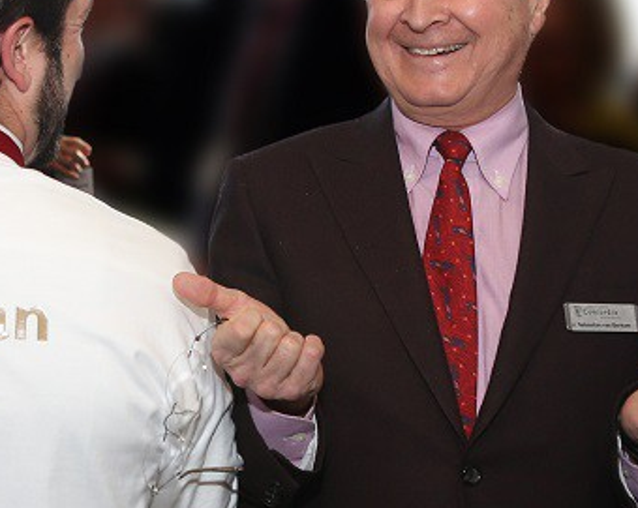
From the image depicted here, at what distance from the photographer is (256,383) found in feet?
5.55

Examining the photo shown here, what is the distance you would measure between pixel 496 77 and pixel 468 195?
0.17 meters

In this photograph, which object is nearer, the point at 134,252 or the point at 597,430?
the point at 134,252

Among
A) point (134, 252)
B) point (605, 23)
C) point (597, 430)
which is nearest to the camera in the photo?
point (134, 252)

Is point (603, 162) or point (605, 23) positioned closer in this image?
point (603, 162)

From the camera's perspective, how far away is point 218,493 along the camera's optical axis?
1.78 m

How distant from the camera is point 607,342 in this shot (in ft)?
6.35

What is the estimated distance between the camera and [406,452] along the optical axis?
1885 millimetres

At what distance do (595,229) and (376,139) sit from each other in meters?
0.33

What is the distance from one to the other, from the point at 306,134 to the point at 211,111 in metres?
1.77

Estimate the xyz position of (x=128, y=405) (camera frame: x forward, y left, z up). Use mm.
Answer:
(1564, 201, -161)

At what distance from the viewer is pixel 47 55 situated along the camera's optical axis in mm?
1701

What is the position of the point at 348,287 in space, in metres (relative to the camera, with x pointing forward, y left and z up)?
(1.93, -0.04, -0.04)

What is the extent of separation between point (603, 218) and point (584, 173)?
8cm

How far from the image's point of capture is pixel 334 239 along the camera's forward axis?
1962mm

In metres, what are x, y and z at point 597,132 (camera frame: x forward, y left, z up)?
(3.17, -0.60, 0.26)

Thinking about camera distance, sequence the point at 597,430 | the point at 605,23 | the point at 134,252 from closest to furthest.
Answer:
the point at 134,252 → the point at 597,430 → the point at 605,23

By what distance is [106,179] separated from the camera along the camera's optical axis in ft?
13.2

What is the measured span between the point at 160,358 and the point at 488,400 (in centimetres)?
47

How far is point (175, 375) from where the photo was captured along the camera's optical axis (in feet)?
5.28

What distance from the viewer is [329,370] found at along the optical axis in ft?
6.31

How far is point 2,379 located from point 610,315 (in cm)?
82

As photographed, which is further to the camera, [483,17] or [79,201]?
[483,17]
